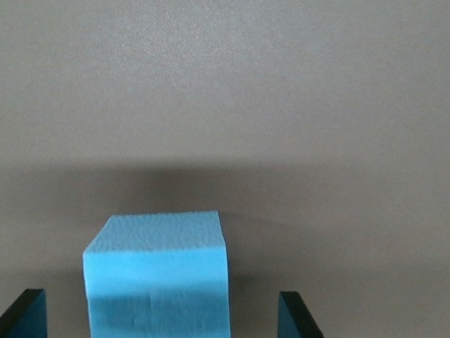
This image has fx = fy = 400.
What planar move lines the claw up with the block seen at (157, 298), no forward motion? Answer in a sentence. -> The gripper is lined up with the block seen at (157, 298) once it moves 1 mm left and 10 mm up.
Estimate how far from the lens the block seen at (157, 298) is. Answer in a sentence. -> Seen from the camera, the block seen at (157, 298) lies at a depth of 144 mm.
